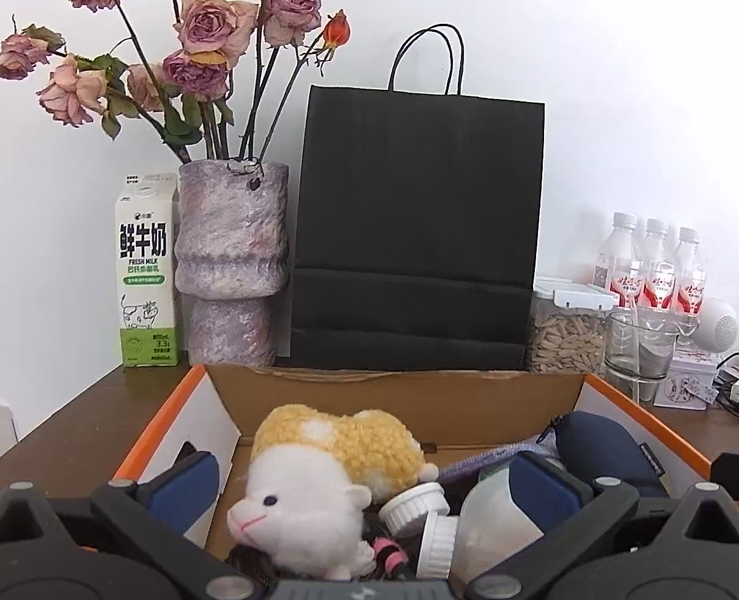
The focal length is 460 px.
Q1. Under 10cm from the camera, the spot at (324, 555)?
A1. No

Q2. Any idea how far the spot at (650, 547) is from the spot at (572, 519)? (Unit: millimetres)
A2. It comes to 18mm.

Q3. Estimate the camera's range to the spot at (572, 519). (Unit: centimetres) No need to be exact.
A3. Around 7cm.

